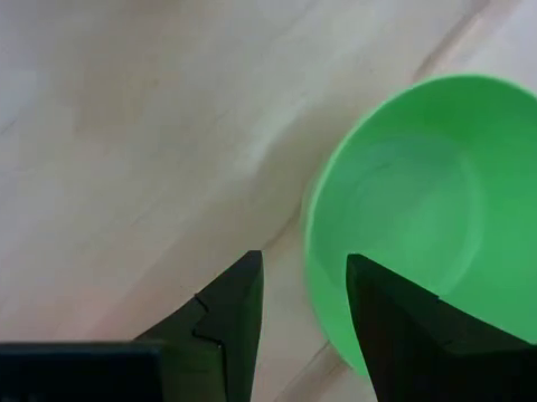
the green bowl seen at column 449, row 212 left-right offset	right by 77 mm
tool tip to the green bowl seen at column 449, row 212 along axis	70 mm
